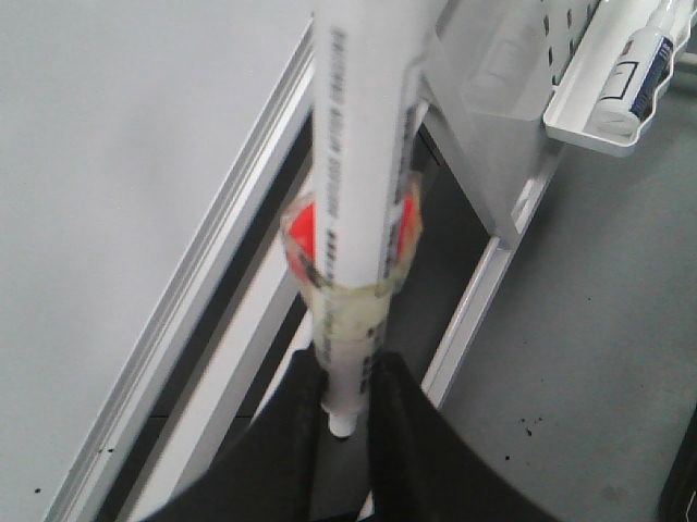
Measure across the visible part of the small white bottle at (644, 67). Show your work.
Physical span ≈ 4.0 cm
Opposite edges: (620, 56), (662, 76)
Span in pixels = √((662 − 620)² + (76 − 56)²) = 47 px
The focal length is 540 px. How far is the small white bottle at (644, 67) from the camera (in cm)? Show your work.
Distance = focal length × physical span / span in pixels = 540 × 4.0 / 47 = 46.0 cm
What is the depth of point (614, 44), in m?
0.515
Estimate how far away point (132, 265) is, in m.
0.177
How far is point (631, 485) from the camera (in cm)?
79.2
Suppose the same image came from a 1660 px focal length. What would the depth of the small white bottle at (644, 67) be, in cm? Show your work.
Distance = focal length × physical span / span in pixels = 1660 × 4.0 / 47 = 141.3 cm
